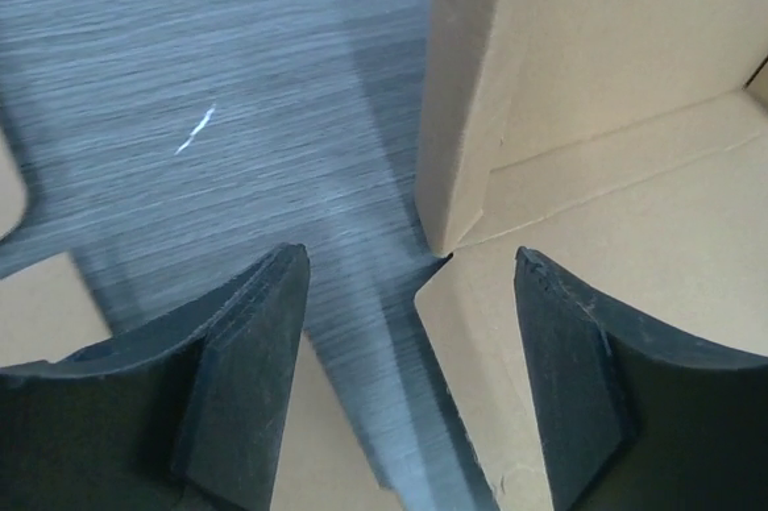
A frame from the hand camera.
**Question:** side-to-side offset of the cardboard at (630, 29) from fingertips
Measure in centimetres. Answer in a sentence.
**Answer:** Relative to the jaws, the side-to-side position of the cardboard at (630, 29) is 8.0 cm right.

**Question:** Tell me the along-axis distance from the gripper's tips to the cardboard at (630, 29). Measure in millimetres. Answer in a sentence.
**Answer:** For the fingertips to be even with the cardboard at (630, 29), the arm must advance 86 mm.

